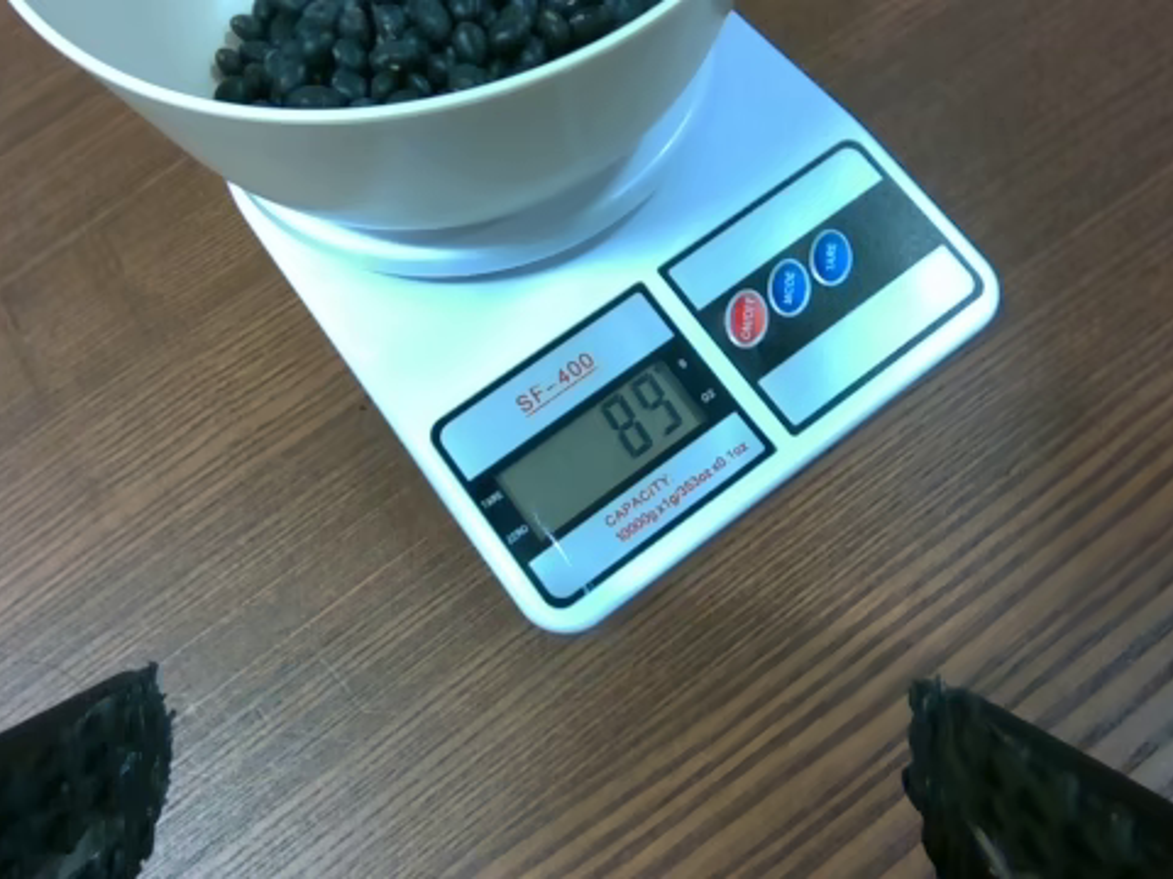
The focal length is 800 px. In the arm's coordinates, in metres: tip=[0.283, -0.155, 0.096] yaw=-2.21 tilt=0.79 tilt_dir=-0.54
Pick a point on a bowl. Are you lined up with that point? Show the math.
Bowl: at (438, 162)
Spot straight below the gripper: (594, 718)
Error right in the image ≈ -0.024 m
Error up in the image ≈ 0.097 m
Image right, in the arm's axes = (cos(yaw), sin(yaw)) = (cos(-2.21), sin(-2.21)) = (-0.597, -0.803)
Image up, in the arm's axes = (-sin(yaw), cos(yaw)) = (0.803, -0.597)
Move = error right * image right + error up * image up = -0.024 * (-0.597, -0.803) + 0.097 * (0.803, -0.597) = (0.092, -0.039) m
Target = tip + move = (0.283, -0.155) + (0.092, -0.039) = (0.375, -0.194) m
Length of the move = sqrt(0.092^2 + (-0.039)^2) = 0.100 m
Lined up (within 0.02 m)? 0.100 >= 0.02, so no
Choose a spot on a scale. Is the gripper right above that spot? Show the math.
Scale: at (617, 350)
Spot straight below the gripper: (594, 718)
Error right in the image ≈ 0.007 m
Error up in the image ≈ 0.089 m
Image right, in the arm's axes = (cos(yaw), sin(yaw)) = (cos(-2.21), sin(-2.21)) = (-0.597, -0.803)
Image up, in the arm's axes = (-sin(yaw), cos(yaw)) = (0.803, -0.597)
Move = error right * image right + error up * image up = 0.007 * (-0.597, -0.803) + 0.089 * (0.803, -0.597) = (0.067, -0.059) m
Target = tip + move = (0.283, -0.155) + (0.067, -0.059) = (0.350, -0.214) m
Length of the move = sqrt(0.067^2 + (-0.059)^2) = 0.089 m
Lined up (within 0.02 m)? 0.089 >= 0.02, so no
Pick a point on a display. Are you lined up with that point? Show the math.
Display: at (634, 426)
Spot straight below the gripper: (594, 718)
Error right in the image ≈ 0.012 m
Error up in the image ≈ 0.070 m
Image right, in the arm's axes = (cos(yaw), sin(yaw)) = (cos(-2.21), sin(-2.21)) = (-0.597, -0.803)
Image up, in the arm's axes = (-sin(yaw), cos(yaw)) = (0.803, -0.597)
Move = error right * image right + error up * image up = 0.012 * (-0.597, -0.803) + 0.070 * (0.803, -0.597) = (0.049, -0.051) m
Target = tip + move = (0.283, -0.155) + (0.049, -0.051) = (0.332, -0.206) m
Length of the move = sqrt(0.049^2 + (-0.051)^2) = 0.071 m
Lined up (within 0.02 m)? 0.071 >= 0.02, so no
